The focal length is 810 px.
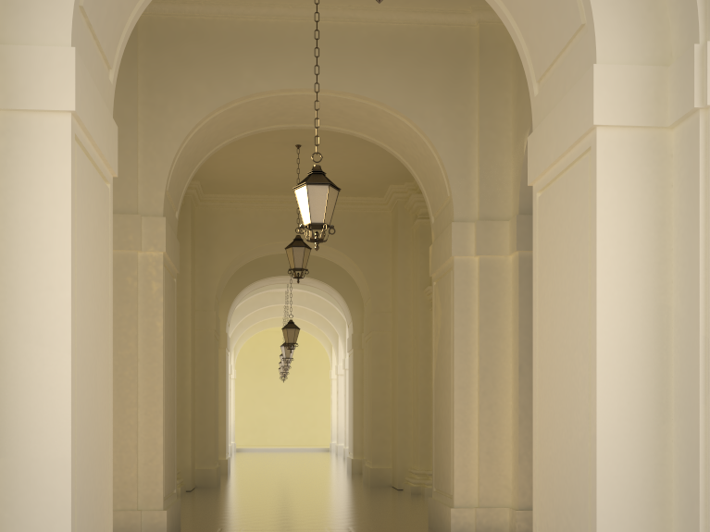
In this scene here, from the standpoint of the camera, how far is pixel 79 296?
564cm

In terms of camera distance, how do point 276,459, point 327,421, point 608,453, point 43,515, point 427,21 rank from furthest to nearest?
point 327,421, point 276,459, point 427,21, point 608,453, point 43,515

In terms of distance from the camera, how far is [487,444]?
9.90 m

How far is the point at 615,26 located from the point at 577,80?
1.47 ft

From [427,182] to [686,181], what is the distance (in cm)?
593

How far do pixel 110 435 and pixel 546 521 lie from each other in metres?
3.68

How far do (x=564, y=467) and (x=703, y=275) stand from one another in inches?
69.1

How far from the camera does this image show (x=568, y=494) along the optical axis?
6031 millimetres

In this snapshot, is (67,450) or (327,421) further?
(327,421)

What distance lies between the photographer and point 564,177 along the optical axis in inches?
259

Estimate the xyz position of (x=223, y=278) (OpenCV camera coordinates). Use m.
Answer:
(-3.07, 0.31, 19.13)

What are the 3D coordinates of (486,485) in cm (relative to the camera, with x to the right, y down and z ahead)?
(164, 269, 980)

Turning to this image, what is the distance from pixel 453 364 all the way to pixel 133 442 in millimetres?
4059

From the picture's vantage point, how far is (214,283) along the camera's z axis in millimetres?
18552

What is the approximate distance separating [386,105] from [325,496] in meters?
8.20

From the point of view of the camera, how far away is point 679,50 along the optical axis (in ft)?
19.8

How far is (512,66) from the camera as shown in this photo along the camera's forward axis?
10.8m

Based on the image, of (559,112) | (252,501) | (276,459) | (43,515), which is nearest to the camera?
(43,515)

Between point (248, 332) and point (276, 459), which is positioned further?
point (248, 332)

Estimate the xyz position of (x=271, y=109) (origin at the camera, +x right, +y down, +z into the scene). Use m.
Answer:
(-1.10, -2.00, 11.17)

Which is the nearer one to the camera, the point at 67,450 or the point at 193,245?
the point at 67,450

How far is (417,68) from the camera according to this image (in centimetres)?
1080

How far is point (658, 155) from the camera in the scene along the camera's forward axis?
6.01 m
